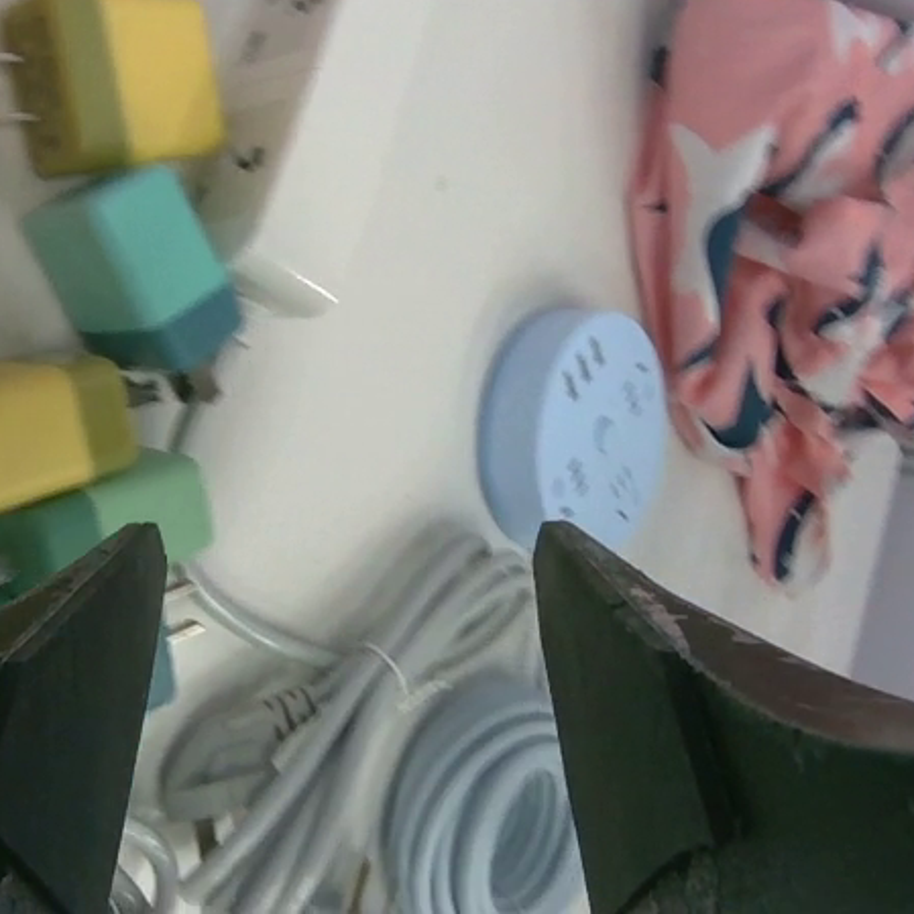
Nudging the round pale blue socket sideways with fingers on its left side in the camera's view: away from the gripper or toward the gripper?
Away from the gripper.
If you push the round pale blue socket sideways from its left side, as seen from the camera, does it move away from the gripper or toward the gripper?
Away from the gripper.
